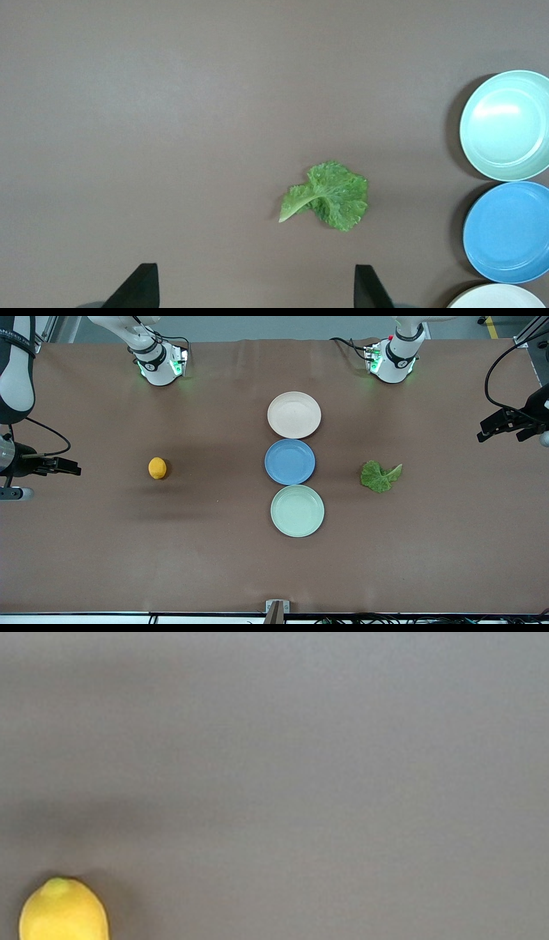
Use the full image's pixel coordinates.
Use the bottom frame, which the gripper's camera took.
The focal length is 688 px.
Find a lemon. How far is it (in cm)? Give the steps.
Location: (64, 935)
Edge pixels: (18, 937), (110, 937)
Size in the image = 110 - 18 = 92 px
Real size ≈ 6.5 cm
Distance = focal length · real size / size in the image = 688 · 6.5 / 92 = 48.6 cm
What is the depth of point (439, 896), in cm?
52.2
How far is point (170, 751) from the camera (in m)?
0.498
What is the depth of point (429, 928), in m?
0.529
